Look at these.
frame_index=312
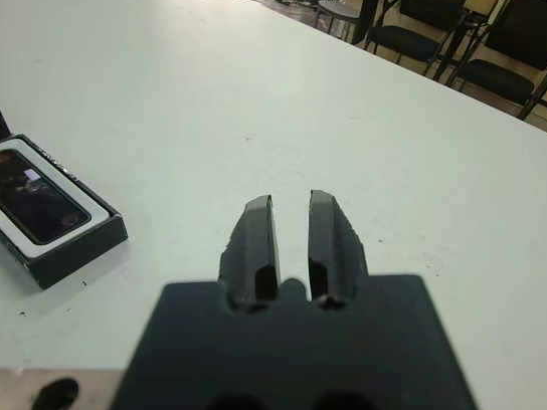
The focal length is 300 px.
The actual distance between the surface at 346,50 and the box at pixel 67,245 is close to 535 mm.
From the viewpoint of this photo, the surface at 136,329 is 157 mm away.
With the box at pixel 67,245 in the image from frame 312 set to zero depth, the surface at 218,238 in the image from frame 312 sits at 41 mm.
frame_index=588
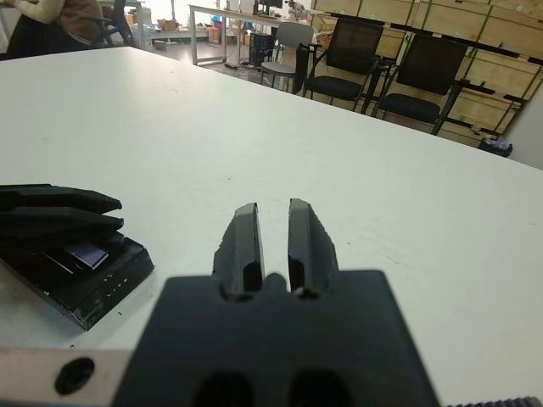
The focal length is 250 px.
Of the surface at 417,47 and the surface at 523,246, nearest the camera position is the surface at 523,246.
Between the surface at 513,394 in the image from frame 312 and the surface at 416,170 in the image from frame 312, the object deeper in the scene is the surface at 416,170 in the image from frame 312.
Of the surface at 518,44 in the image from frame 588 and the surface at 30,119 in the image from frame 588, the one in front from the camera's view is the surface at 30,119 in the image from frame 588.
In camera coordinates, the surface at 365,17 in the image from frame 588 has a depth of 1865 mm.
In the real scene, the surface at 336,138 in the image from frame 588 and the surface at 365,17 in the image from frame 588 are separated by 2048 mm, point to point.
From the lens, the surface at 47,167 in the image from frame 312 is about 199 mm away.
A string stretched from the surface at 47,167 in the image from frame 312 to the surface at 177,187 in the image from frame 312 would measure 78 mm.
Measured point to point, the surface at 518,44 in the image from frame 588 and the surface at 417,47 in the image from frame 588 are 590 mm apart.
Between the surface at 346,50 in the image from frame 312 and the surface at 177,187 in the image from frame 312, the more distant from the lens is the surface at 346,50 in the image from frame 312.
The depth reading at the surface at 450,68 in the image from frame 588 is 1633 mm.
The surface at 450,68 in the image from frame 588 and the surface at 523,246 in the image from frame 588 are 1895 mm apart.
